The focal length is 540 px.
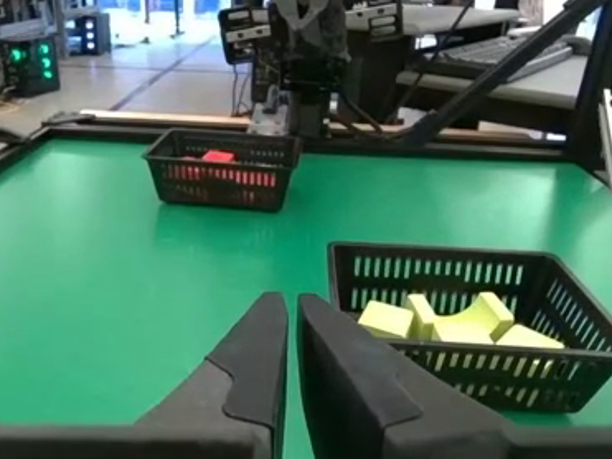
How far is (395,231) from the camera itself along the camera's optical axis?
524 millimetres

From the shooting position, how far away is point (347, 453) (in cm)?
7.5

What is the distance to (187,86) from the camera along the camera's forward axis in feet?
13.097

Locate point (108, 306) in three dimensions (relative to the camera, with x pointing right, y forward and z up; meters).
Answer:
(-0.146, 0.377, -0.056)

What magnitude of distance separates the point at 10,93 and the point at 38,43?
44.3 centimetres

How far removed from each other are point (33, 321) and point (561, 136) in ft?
2.625

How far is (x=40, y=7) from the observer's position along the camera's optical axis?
4257mm

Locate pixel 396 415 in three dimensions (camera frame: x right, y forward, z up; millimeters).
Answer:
(10, 62, -21)

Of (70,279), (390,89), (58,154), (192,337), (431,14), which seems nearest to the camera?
(192,337)

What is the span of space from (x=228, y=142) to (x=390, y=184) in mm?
195

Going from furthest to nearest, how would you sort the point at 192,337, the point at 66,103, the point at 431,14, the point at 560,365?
the point at 66,103 → the point at 431,14 → the point at 192,337 → the point at 560,365

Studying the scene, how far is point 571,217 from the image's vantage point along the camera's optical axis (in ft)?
1.920

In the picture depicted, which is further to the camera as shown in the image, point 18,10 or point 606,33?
point 18,10

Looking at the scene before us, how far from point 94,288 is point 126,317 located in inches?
1.92

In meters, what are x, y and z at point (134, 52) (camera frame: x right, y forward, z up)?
(-1.671, 5.020, 1.721)

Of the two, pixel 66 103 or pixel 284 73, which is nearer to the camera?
pixel 284 73

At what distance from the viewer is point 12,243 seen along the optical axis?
1.464ft

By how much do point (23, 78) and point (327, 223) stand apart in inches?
166.11

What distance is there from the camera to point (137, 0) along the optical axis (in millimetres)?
4799

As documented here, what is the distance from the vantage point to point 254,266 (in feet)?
1.460

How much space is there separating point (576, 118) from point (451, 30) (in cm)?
35.5

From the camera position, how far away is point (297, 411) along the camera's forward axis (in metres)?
0.301

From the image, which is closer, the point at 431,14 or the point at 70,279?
the point at 70,279
